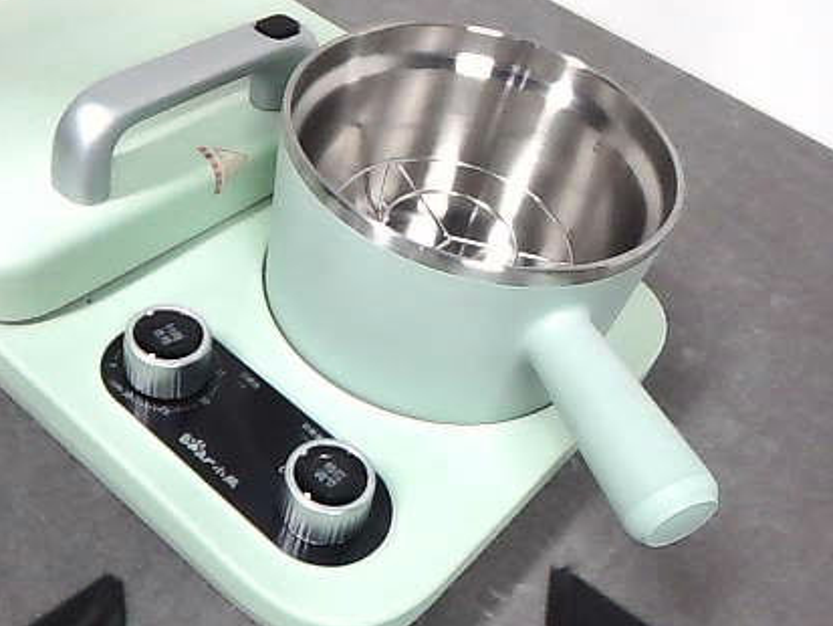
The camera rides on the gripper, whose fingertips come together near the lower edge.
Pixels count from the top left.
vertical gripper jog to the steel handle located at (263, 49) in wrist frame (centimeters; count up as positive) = +6.5
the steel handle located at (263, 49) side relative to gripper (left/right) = left
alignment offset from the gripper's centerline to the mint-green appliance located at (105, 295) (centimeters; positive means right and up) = [-9.6, -3.1]
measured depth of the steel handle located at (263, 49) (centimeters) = 39.1
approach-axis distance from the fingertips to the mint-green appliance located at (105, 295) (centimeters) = 26.4
